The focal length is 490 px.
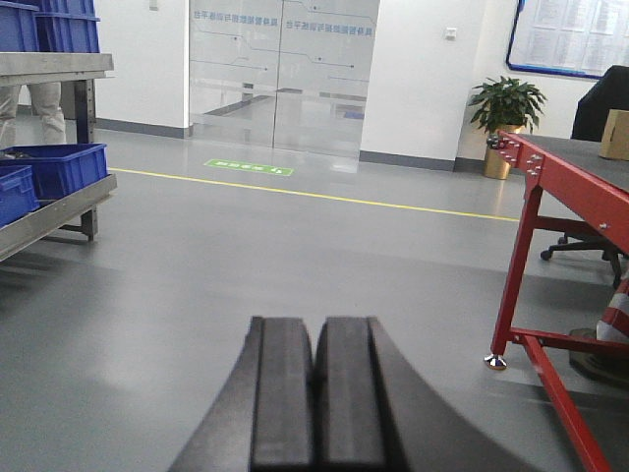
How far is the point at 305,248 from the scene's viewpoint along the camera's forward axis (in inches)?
101.80

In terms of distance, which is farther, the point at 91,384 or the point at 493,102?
the point at 493,102

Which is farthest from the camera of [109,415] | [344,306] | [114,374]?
[344,306]

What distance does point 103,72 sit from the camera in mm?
2070

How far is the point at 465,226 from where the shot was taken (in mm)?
3194

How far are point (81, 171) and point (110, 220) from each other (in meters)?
0.727

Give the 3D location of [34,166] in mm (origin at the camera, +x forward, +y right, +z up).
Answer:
(1904, -1105, 212)

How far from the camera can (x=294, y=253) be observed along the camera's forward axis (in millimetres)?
2516

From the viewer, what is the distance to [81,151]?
84.01 inches

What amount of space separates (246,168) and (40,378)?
284.4 cm

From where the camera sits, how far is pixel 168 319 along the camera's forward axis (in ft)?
5.962

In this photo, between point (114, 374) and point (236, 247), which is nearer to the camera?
point (114, 374)

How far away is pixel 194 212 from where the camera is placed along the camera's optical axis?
2.942 m

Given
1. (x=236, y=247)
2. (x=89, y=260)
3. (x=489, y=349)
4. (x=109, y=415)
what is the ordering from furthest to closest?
(x=236, y=247) > (x=89, y=260) > (x=489, y=349) > (x=109, y=415)

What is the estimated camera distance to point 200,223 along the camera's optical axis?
2777 mm

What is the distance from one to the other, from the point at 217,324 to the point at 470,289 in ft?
3.985

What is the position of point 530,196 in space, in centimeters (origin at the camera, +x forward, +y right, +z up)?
(157.0, 69.7, 7.9)

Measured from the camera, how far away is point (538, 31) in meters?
4.575

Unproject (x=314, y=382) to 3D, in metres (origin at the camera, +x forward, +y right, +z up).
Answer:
(0.092, 0.000, -0.031)

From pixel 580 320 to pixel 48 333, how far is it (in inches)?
83.92

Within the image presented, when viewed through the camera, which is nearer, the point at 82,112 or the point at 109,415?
the point at 109,415

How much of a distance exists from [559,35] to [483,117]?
103.7 centimetres

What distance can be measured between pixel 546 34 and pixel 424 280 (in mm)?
3448
